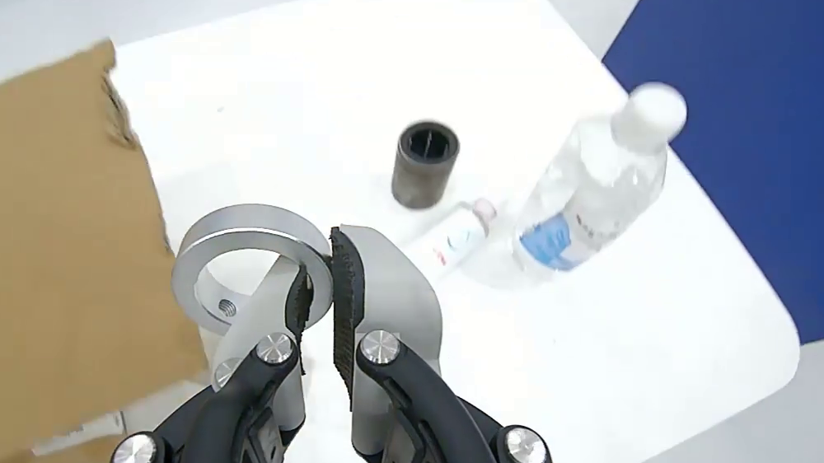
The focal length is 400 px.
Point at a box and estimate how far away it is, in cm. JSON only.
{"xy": [14, 306], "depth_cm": 19.4}
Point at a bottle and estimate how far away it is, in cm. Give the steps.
Pixel: (607, 172)
Edges: (558, 153), (643, 210)
Size in the image = sqrt((643 - 558)^2 + (210 - 153)^2) = 102 px
True size ≈ 6.5 cm
Depth = focal length * true size / size in the image = 400 * 6.5 / 102 = 25.5 cm
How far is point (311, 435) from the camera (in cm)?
31.1
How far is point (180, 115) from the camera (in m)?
0.45
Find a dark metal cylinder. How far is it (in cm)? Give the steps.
Pixel: (428, 148)
Edges: (406, 206), (437, 123)
Size in the image = sqrt((437 - 406)^2 + (206 - 123)^2) = 89 px
True size ≈ 8.1 cm
Depth = focal length * true size / size in the image = 400 * 8.1 / 89 = 36.4 cm
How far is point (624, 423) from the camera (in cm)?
30.3
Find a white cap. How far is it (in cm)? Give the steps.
Pixel: (651, 118)
Edges: (627, 148), (673, 88)
Size in the image = sqrt((673 - 627)^2 + (148 - 88)^2) = 76 px
True size ≈ 3.9 cm
Depth = focal length * true size / size in the image = 400 * 3.9 / 76 = 20.5 cm
